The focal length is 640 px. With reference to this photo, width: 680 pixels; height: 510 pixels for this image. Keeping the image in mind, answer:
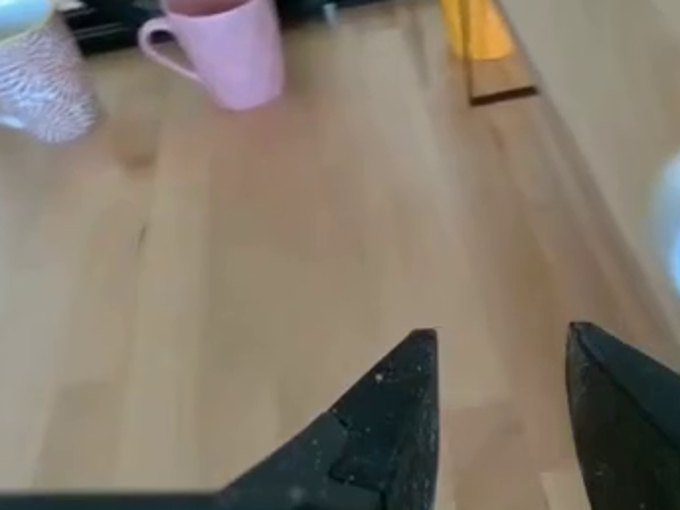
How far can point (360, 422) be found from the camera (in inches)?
2.88

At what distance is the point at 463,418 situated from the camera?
0.364 m

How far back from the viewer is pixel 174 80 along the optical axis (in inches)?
26.00

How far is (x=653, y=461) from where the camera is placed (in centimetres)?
6.7

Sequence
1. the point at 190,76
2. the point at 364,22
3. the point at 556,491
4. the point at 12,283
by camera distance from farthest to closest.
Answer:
the point at 364,22 > the point at 190,76 > the point at 12,283 > the point at 556,491

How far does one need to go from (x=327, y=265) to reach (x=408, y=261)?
57 mm

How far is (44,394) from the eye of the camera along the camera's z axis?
0.439 meters

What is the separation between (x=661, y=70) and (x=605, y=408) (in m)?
0.278

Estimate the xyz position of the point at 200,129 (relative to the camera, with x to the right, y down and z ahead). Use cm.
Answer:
(-12.1, -11.2, 59.8)

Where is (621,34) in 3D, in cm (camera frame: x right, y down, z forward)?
(15.1, -11.8, 32.7)

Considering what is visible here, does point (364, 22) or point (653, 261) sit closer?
point (653, 261)

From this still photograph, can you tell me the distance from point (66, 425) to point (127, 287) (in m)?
0.107

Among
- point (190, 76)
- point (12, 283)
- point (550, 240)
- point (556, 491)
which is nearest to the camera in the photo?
point (556, 491)

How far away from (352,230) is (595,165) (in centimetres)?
23.4

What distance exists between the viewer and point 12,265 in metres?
0.526

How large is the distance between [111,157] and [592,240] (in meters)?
0.413

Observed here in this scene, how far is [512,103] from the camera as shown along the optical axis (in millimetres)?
539

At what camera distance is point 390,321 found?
16.48 inches

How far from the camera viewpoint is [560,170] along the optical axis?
47.7cm

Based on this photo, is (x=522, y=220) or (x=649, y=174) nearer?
(x=649, y=174)

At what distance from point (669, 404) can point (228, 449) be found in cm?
34.1

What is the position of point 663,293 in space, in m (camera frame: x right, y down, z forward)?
(0.118, 0.014, 0.221)

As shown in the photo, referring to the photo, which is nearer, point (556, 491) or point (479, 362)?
point (556, 491)
